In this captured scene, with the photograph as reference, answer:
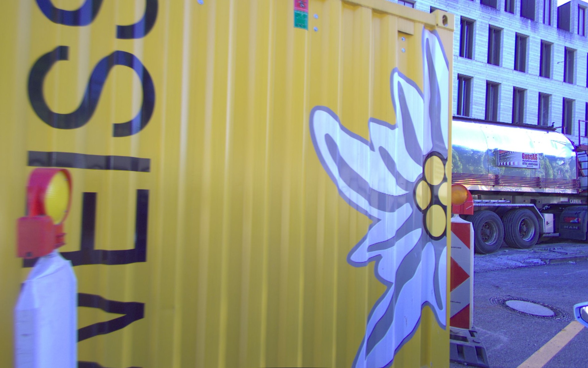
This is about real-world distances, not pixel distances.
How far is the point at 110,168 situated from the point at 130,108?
0.31m

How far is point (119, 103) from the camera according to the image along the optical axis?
4.10 feet

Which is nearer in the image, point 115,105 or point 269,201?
point 115,105

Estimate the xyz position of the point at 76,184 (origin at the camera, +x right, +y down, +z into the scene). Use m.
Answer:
(-0.93, -0.01, 1.28)

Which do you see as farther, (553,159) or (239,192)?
(553,159)

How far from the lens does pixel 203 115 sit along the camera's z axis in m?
1.43

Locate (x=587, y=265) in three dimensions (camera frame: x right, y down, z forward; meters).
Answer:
(5.84, 1.53, 6.05)

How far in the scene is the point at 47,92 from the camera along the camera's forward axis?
1253 millimetres

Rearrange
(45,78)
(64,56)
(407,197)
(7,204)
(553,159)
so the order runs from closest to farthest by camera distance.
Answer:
(7,204) → (64,56) → (45,78) → (407,197) → (553,159)

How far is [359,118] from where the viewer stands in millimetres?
1843

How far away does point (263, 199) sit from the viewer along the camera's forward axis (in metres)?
1.48

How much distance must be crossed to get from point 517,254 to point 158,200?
7.95 m

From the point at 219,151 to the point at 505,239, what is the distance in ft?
29.4

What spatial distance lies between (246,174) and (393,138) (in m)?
1.07

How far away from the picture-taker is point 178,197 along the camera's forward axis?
1.34m

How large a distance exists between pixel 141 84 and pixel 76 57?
0.26 m

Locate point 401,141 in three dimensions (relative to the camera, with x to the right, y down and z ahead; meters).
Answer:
(0.73, -0.30, 2.08)

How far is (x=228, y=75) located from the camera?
4.66ft

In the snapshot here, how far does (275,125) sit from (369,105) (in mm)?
740

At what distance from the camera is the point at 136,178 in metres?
1.31

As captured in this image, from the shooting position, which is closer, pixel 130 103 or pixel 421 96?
pixel 130 103

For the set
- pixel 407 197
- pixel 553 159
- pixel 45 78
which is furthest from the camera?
pixel 553 159

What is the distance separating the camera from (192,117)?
160cm
